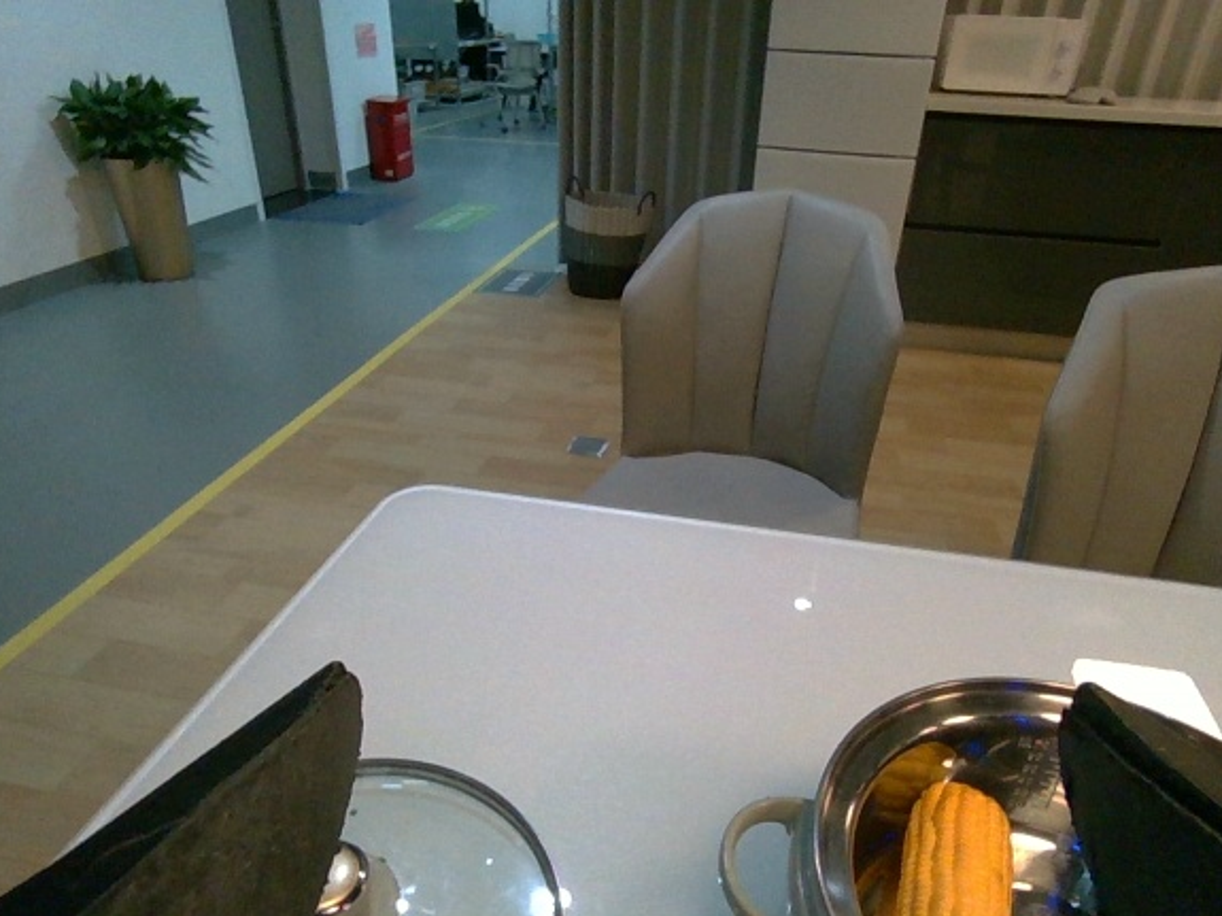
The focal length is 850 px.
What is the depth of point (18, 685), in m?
1.664
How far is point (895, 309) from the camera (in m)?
1.347
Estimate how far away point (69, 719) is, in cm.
159.7
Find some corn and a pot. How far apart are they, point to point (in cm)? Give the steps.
Corn: pixel (955, 897), depth ~ 35.3 cm
Pot: pixel (993, 727), depth ~ 41.4 cm
Difference across the image ~ 7.1 cm
Depth difference = 41.4 - 35.3 = 6.1 cm
Distance = sqrt(difference across the image**2 + depth difference**2) = sqrt(7.1**2 + 6.1**2) = 9.4 cm
